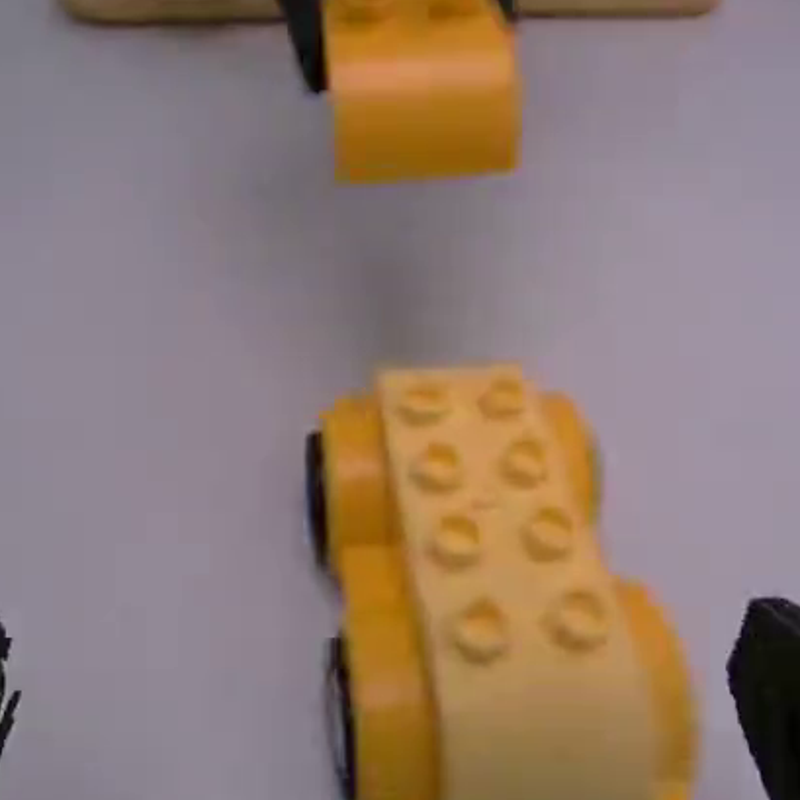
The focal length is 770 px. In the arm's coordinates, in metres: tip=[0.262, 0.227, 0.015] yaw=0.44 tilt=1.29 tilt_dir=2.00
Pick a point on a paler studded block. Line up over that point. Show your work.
Paler studded block: pixel (546, 734)
Going straight down, the gripper lands at: (366, 747)
Gap right in the image ~ 0.026 m
Gap up in the image ~ 0.000 m
Image right, in the arm's axes = (cos(yaw), sin(yaw)) = (cos(0.44), sin(0.44)) = (0.905, 0.426)
Image up, in the arm's axes = (-sin(yaw), cos(yaw)) = (-0.426, 0.905)
Move = gap right * image right + gap up * image up = 0.026 * (0.905, 0.426) + 0.000 * (-0.426, 0.905) = (0.024, 0.011) m
Target = tip + move = (0.262, 0.227) + (0.024, 0.011) = (0.286, 0.238) m
Length of the move = sqrt(0.024**2 + 0.011**2) = 0.026 m
Lined up before the move (within 0.02 m)? 0.026 >= 0.02, so no
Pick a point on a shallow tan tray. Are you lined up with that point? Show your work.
Shallow tan tray: pixel (180, 8)
Going straight down, the gripper lands at: (366, 747)
Gap right in the image ~ -0.093 m
Gap up in the image ~ 0.355 m
Image right, in the arm's axes = (cos(yaw), sin(yaw)) = (cos(0.44), sin(0.44)) = (0.905, 0.426)
Image up, in the arm's axes = (-sin(yaw), cos(yaw)) = (-0.426, 0.905)
Move = gap right * image right + gap up * image up = -0.093 * (0.905, 0.426) + 0.355 * (-0.426, 0.905) = (-0.235, 0.282) m
Target = tip + move = (0.262, 0.227) + (-0.235, 0.282) = (0.027, 0.509) m
Length of the move = sqrt((-0.235)**2 + 0.282**2) = 0.367 m
Lined up (within 0.02 m)? 0.367 >= 0.02, so no
